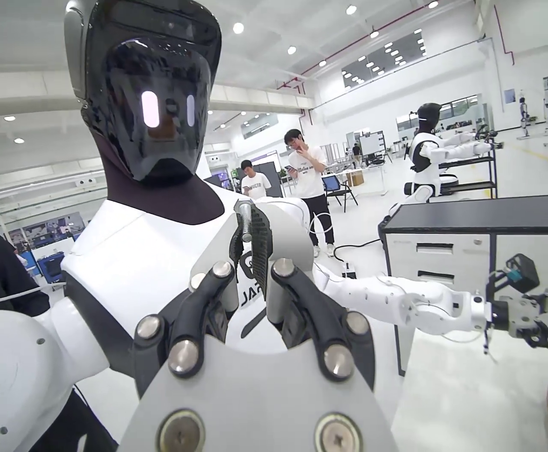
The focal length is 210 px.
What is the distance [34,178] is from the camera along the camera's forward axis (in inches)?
165.04

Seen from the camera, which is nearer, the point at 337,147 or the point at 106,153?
the point at 106,153

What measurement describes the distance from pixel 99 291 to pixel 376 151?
6.451 meters

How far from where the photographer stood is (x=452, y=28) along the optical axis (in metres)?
4.079

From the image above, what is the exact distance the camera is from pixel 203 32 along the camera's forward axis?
21.3 cm

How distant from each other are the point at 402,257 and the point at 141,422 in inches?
40.06

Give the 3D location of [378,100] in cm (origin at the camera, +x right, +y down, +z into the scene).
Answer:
(342.1, -347.2, 570.0)

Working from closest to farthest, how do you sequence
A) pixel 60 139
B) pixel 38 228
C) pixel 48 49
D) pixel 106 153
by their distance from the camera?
pixel 106 153 < pixel 48 49 < pixel 38 228 < pixel 60 139

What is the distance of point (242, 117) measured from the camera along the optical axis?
6.209 meters

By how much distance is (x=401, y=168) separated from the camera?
4.756m

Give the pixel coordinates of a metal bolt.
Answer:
[244,222]

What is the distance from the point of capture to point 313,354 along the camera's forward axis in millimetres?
59

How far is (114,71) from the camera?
190mm

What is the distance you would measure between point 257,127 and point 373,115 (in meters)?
3.513

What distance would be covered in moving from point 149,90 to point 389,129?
7.188 metres

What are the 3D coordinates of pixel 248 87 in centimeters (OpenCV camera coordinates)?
(-36.7, -379.7, 578.5)

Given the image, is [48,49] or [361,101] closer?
[48,49]

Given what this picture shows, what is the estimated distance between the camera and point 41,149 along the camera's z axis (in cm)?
415.7
